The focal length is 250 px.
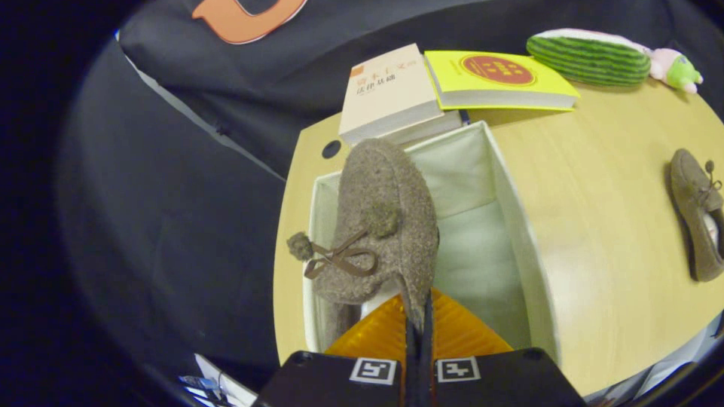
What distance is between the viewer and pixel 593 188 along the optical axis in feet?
0.77

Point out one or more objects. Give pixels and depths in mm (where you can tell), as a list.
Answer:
- yellow book (499, 80): 310 mm
- pale book (390, 94): 375 mm
- open storage box (522, 237)
- wooden table (605, 280): 178 mm
- fuzzy brown shoe (379, 220)
- striped green plush toy (597, 57): 207 mm

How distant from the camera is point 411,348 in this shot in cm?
8.2

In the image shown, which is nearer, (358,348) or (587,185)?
(358,348)

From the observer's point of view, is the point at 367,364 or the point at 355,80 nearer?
the point at 367,364

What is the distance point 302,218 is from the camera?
532 millimetres

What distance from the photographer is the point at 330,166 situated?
0.57 m

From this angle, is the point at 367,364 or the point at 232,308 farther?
the point at 232,308

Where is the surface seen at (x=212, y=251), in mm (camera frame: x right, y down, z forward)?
(-513, 177, 703)

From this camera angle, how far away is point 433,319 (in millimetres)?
103

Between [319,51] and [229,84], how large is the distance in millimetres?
315

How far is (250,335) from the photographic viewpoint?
2.411 ft

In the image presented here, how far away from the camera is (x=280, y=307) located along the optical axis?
450 millimetres

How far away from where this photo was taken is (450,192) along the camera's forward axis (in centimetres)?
29.8

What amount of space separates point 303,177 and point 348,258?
1.617 feet

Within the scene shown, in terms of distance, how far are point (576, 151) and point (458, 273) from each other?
0.29 metres

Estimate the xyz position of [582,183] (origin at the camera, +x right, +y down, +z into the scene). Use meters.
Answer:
(0.311, -0.033, 0.248)

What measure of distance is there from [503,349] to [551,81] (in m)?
0.49
